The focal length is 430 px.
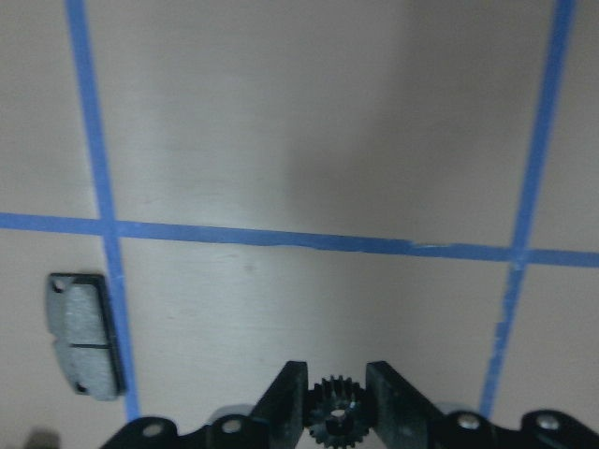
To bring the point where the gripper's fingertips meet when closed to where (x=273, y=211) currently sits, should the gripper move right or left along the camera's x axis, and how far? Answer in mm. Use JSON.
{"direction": "left", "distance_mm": 29}

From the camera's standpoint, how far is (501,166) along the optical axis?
0.785ft

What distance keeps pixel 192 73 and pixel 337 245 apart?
12.3 cm

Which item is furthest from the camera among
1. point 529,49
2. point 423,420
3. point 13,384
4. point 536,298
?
point 13,384

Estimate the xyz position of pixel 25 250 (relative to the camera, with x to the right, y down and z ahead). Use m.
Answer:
(-0.165, 0.014, 0.258)

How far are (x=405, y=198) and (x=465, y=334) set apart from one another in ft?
0.334

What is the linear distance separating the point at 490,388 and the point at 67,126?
12.13 inches

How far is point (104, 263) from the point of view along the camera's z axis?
261 millimetres

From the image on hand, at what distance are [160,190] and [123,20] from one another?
3.46 inches

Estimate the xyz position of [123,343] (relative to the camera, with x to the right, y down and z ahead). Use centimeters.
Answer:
(-11.6, 7.6, 28.0)

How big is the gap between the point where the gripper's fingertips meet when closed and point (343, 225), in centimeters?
10.9

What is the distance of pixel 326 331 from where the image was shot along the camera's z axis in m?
0.278

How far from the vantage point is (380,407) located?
126mm

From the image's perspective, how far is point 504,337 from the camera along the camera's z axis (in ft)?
0.915

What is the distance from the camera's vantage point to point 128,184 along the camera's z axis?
0.244 m

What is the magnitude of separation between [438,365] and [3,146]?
0.292 m

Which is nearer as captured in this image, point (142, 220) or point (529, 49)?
point (529, 49)

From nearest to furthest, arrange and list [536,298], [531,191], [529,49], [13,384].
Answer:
1. [529,49]
2. [531,191]
3. [536,298]
4. [13,384]

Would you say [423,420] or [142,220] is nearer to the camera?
[423,420]

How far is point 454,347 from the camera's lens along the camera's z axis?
0.282 metres

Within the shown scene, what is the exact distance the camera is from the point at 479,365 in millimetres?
287

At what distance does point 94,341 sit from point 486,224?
24.8 centimetres

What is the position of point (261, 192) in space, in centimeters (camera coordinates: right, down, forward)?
(-2.3, -1.9, 24.5)

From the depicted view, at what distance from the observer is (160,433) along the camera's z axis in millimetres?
95

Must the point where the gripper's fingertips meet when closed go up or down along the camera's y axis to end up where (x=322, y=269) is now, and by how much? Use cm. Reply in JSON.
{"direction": "up", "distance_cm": 3.1}

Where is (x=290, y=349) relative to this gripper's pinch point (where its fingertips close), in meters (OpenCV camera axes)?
(-0.020, 0.023, 0.123)

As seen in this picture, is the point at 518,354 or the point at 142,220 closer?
the point at 142,220
